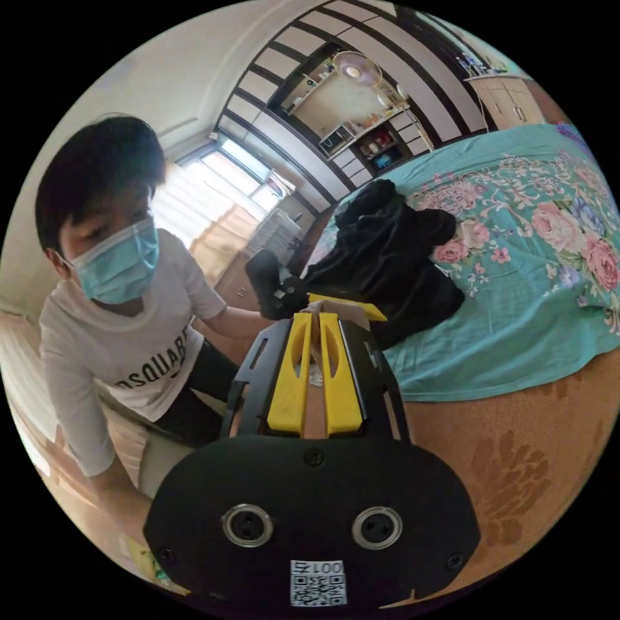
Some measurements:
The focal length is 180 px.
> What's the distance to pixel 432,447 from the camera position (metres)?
0.252 m
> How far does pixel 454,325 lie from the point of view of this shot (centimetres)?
33.3 cm
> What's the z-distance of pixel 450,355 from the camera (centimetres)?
31.5 cm
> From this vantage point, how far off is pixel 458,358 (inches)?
11.7 in
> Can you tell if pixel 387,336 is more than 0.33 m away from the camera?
yes
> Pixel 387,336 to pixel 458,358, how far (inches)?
7.3 in
